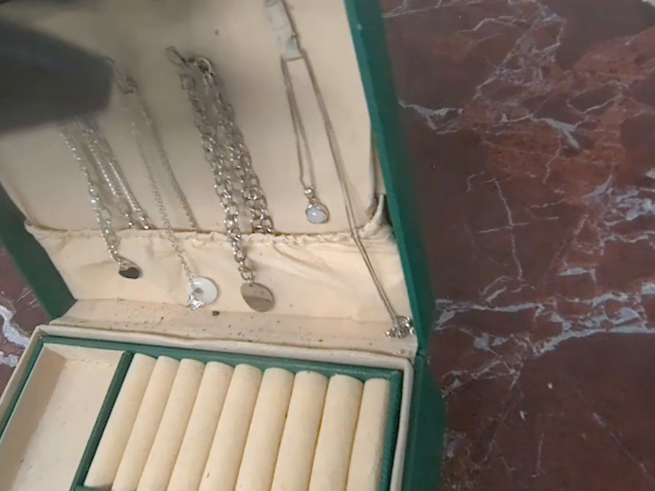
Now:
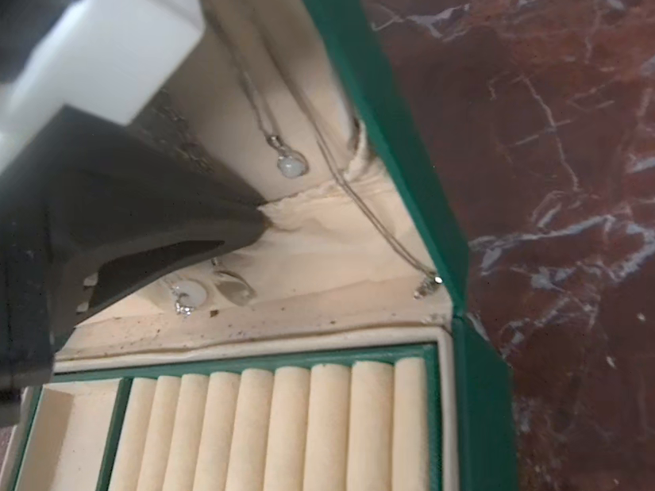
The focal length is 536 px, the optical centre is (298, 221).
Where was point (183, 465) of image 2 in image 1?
[173, 432]
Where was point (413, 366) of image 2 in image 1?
[380, 385]
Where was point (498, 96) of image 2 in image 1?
[473, 190]
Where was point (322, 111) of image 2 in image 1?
[354, 182]
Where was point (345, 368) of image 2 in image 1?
[325, 377]
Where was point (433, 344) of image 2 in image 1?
[399, 372]
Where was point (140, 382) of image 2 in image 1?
[141, 358]
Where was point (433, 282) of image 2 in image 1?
[402, 327]
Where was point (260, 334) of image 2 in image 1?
[256, 338]
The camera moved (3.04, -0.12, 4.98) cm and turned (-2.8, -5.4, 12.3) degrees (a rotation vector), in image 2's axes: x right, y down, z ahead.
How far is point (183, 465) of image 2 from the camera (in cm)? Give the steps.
Same point in image 1: (173, 432)
Lens distortion: small, but non-square pixels can throw off triangulation
Estimated depth: about 21.1 cm
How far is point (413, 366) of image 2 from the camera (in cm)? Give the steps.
Same point in image 1: (380, 385)
Lens distortion: small, but non-square pixels can throw off triangulation
Estimated depth: about 17.3 cm
